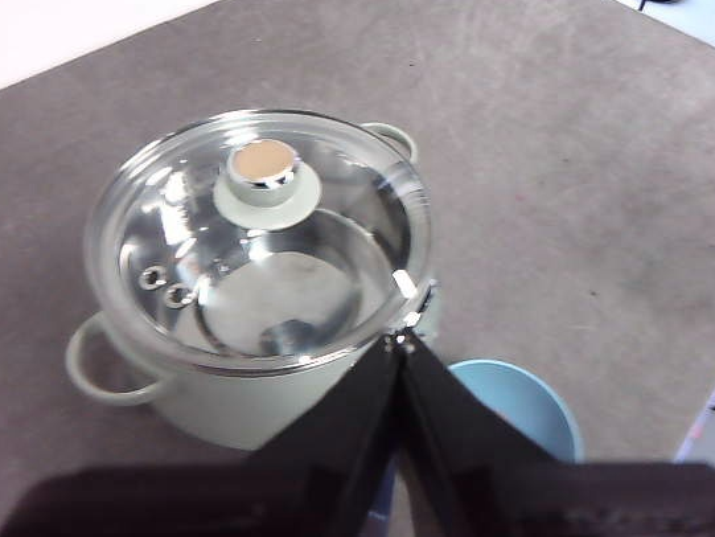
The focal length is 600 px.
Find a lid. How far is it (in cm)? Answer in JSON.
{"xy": [258, 242], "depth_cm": 50.9}
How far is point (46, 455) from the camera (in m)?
0.46
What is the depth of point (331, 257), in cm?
51.6
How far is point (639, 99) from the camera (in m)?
0.77
